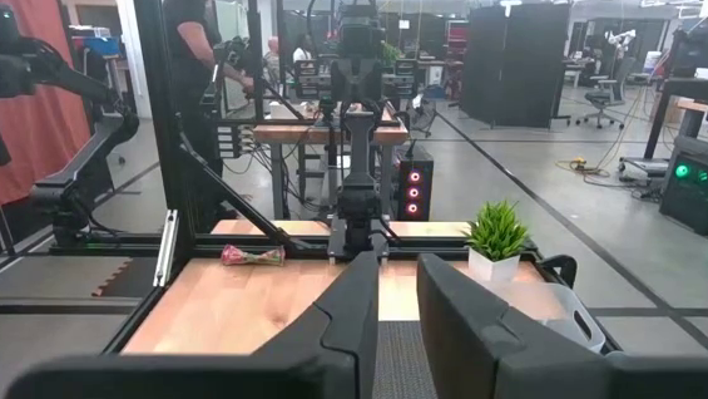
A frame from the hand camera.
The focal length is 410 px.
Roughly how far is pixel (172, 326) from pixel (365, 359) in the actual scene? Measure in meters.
0.668 meters

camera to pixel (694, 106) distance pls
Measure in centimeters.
307.6 centimeters

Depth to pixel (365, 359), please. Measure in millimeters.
62 millimeters

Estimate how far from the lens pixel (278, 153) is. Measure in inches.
83.1 inches

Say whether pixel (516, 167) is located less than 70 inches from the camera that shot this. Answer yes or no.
no

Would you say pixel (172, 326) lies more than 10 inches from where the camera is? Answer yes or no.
yes

